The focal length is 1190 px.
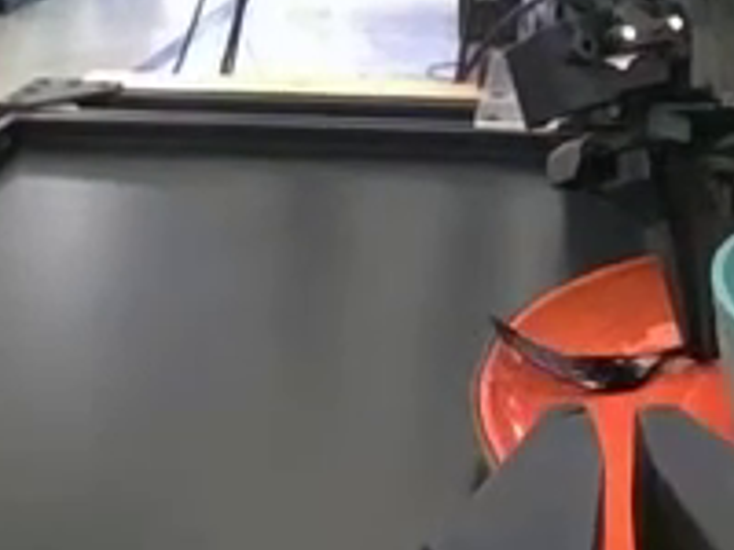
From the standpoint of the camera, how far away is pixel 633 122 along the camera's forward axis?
41.7 cm

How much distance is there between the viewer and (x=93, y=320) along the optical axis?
20.76 inches

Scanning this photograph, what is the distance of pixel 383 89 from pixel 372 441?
1.315 ft

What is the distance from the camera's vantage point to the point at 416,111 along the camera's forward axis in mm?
747

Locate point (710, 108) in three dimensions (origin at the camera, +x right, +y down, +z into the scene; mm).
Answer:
(118, -57, 395)

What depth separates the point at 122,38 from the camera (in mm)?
4293

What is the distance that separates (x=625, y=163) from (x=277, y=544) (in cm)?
18.8

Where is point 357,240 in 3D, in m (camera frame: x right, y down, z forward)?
(-0.003, -0.017, 0.596)

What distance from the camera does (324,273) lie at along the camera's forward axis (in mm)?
561

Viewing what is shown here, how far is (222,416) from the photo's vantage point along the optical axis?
0.45 m

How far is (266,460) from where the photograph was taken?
42.0cm

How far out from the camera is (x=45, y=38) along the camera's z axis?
4.30 meters

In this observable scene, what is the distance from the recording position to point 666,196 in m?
0.43

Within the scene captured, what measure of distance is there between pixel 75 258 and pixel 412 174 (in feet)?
0.64

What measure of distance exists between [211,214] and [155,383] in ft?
0.58

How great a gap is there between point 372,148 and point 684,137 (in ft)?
1.08

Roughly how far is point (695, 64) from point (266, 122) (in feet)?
1.24

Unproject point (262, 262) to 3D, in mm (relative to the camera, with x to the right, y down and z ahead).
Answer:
(-48, -6, 577)
